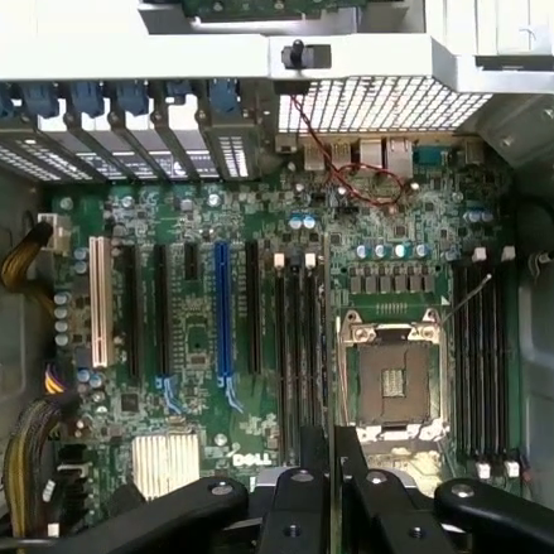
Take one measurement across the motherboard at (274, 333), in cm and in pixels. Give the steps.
Real size ≈ 31.2 cm
Edge pixels: (56, 352), (504, 313)
Size in the image = sqrt((504 - 56)^2 + (352 - 313)^2) = 450 px
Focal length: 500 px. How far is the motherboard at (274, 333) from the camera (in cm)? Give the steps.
Distance = focal length * real size / size in the image = 500 * 31.2 / 450 = 34.7 cm
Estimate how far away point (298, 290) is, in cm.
34.2
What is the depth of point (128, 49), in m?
0.190
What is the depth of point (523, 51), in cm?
21.3
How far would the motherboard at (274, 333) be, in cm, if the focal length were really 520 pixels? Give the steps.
Distance = focal length * real size / size in the image = 520 * 31.2 / 450 = 36.1 cm
